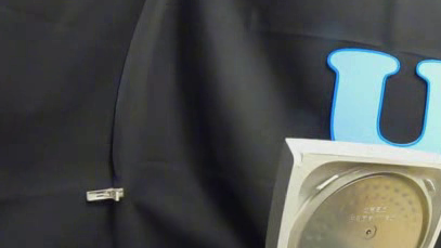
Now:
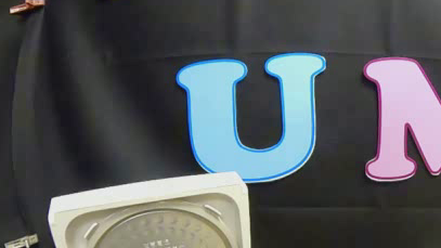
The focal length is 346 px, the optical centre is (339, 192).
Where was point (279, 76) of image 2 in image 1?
[428, 79]
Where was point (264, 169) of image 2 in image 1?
hidden
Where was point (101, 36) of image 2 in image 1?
[246, 0]
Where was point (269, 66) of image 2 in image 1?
[420, 68]
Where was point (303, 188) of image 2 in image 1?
hidden
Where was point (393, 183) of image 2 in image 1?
out of view
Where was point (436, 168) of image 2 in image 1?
out of view
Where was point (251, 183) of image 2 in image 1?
hidden
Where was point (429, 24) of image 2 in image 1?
out of view
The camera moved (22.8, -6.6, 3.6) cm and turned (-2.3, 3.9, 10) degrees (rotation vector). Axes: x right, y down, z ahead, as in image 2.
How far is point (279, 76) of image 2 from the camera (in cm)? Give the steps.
In image 1: (428, 79)
Lens distortion: too large to triangulate
Estimated depth ≈ 70.1 cm
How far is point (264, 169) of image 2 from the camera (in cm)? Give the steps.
In image 1: hidden, so can't triangulate
Estimated depth ≈ 73.3 cm
